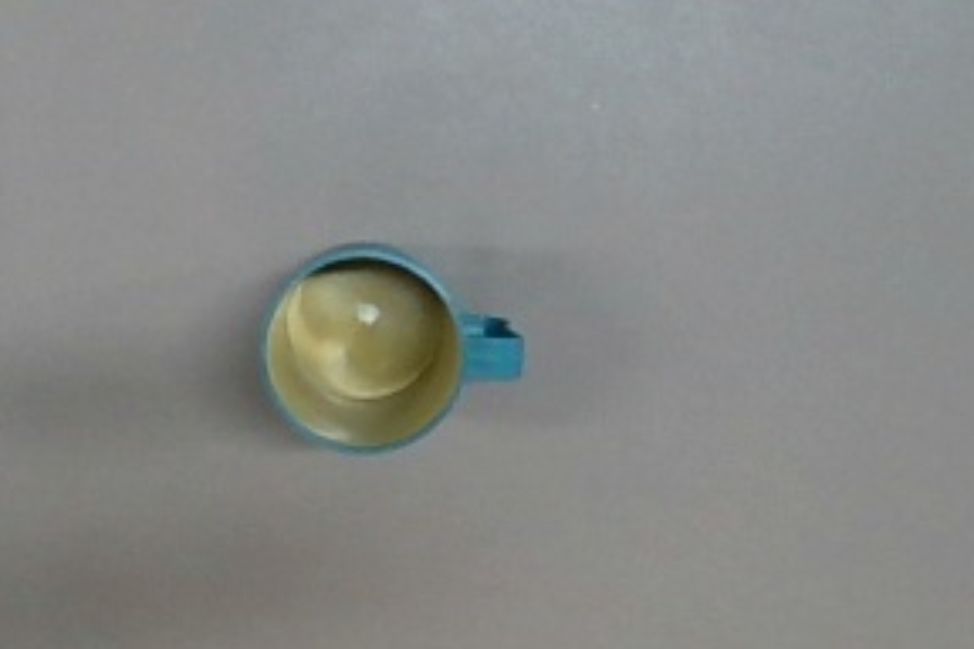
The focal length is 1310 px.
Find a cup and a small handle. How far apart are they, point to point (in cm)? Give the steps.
Cup: pixel (373, 349), depth ~ 59.9 cm
Small handle: pixel (495, 349), depth ~ 58.0 cm
Difference in the image plane ~ 5.4 cm
Depth difference = 59.9 - 58.0 = 1.9 cm
Total distance = sqrt(difference in the image plane**2 + depth difference**2) = sqrt(5.4**2 + 1.9**2) = 5.7 cm
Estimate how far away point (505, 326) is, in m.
0.59
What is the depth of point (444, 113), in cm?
59.8
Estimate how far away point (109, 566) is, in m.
0.64
